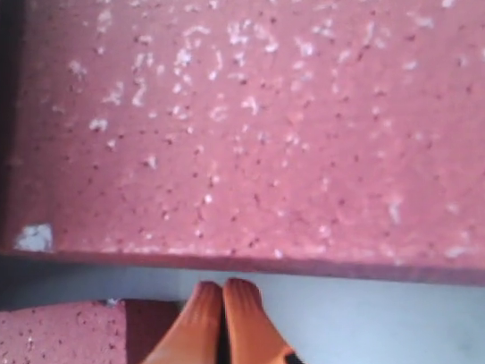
Question: Tell me which way, left or right, the TCP should go for the brick @ (354,122).
Answer: Right.

